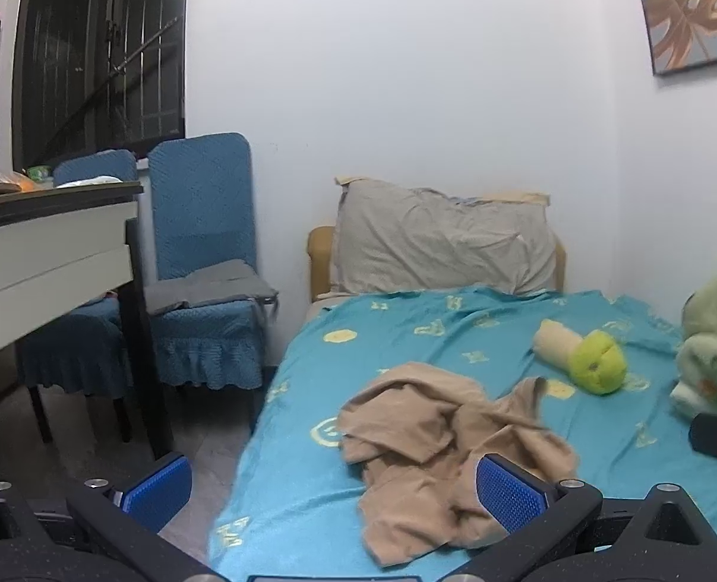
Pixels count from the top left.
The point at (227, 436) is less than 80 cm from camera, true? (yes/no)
no

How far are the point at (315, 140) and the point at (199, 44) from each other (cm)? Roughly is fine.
63 cm

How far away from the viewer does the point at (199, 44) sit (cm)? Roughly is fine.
145 cm

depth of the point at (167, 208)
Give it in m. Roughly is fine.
1.51 m

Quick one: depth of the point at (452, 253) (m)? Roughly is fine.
1.28 m

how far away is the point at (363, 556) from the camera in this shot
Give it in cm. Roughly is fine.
36 cm

